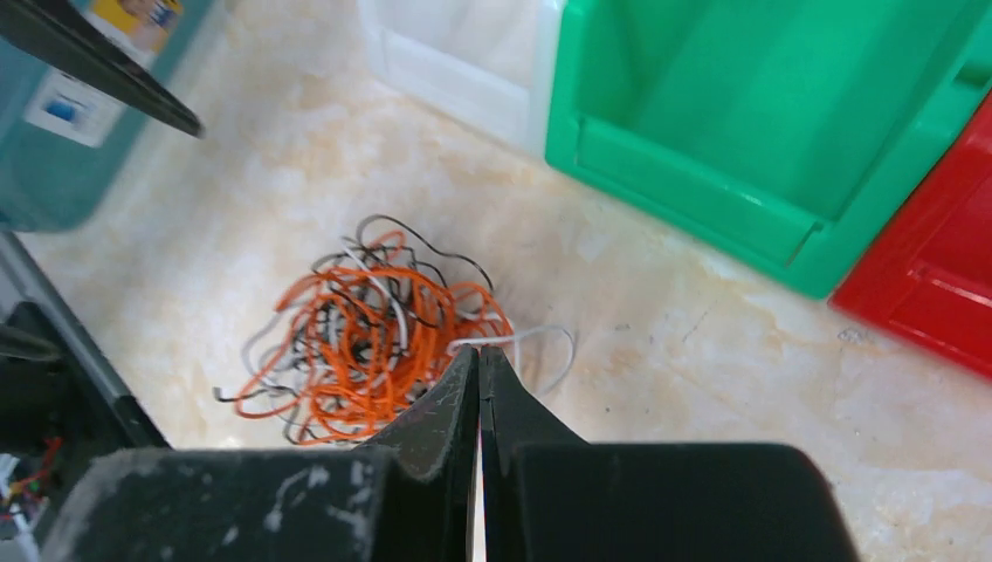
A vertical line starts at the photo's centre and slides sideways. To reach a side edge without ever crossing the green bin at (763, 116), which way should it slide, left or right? left
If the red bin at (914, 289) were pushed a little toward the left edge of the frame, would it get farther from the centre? no
